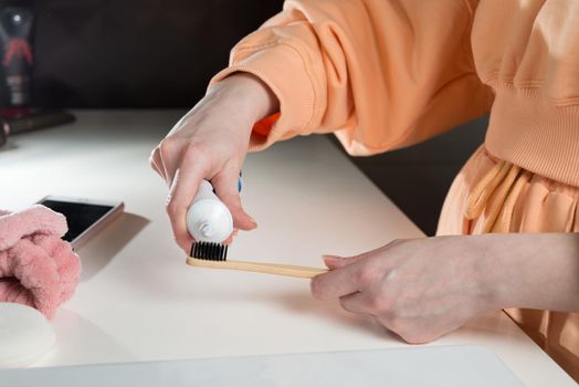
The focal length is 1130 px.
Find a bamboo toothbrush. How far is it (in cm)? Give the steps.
Pixel: (244, 265)
Opposite edges: (188, 257), (325, 272)
Size in pixels = sqrt((325 - 188)^2 + (272 - 257)^2) = 138 px
Actual size ≈ 10.2 cm
Distance from the camera = focal length * actual size / size in pixels = 1130 * 10.2 / 138 = 83.5 cm
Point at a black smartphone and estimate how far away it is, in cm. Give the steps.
Pixel: (83, 216)
Opposite edges: (38, 202), (118, 215)
Size in pixels = sqrt((118 - 38)^2 + (215 - 202)^2) = 81 px
Actual size ≈ 7.4 cm
Distance from the camera = focal length * actual size / size in pixels = 1130 * 7.4 / 81 = 103.2 cm
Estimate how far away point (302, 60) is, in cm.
100.4
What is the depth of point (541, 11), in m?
0.872
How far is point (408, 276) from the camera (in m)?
0.806
